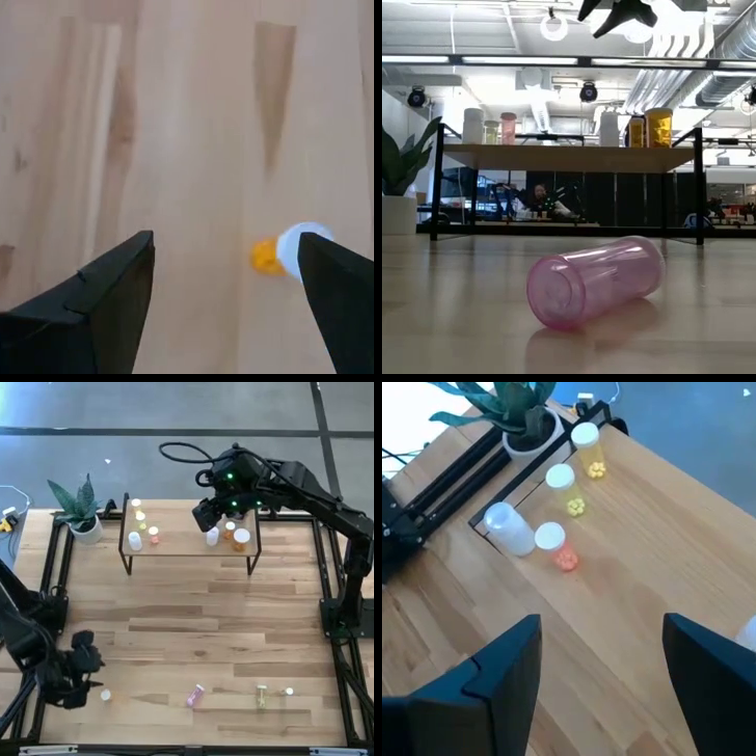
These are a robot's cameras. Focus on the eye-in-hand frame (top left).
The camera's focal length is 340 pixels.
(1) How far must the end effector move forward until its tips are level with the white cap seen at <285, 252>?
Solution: 3.4 cm
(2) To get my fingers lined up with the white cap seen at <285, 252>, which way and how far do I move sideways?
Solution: Right: 2.6 cm
